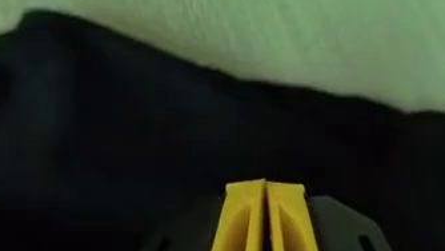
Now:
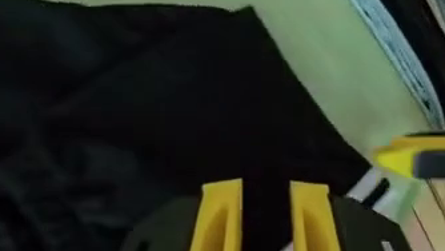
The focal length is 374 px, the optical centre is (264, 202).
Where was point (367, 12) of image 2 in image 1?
out of view
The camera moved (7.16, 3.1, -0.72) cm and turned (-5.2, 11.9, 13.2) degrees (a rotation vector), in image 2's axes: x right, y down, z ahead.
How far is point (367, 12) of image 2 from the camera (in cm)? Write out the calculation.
In image 1: out of view, so can't triangulate
Depth ≈ 63.6 cm
